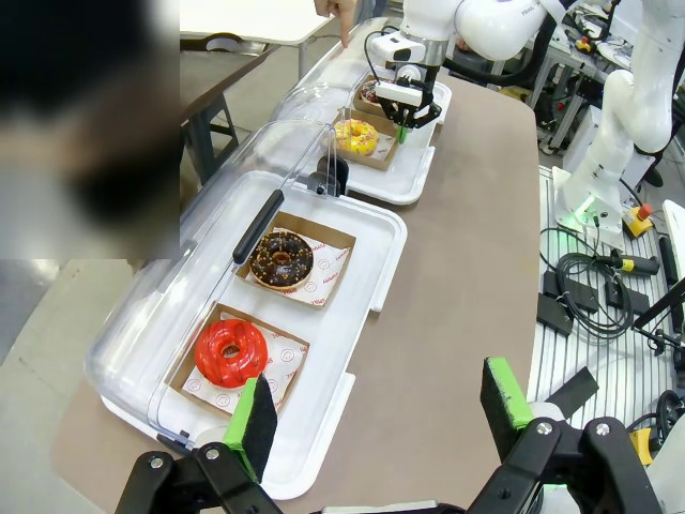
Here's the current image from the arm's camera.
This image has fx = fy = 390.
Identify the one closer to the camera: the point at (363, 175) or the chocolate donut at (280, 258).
The closer one is the chocolate donut at (280, 258).
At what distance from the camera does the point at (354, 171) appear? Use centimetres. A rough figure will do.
I'd say 69 centimetres.
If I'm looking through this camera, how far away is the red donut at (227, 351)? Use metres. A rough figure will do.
I'd say 0.47 metres.
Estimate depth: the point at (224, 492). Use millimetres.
About 88 millimetres from the camera.
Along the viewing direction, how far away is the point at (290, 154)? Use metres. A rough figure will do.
Approximately 0.46 metres.
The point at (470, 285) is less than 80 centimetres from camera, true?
Yes.
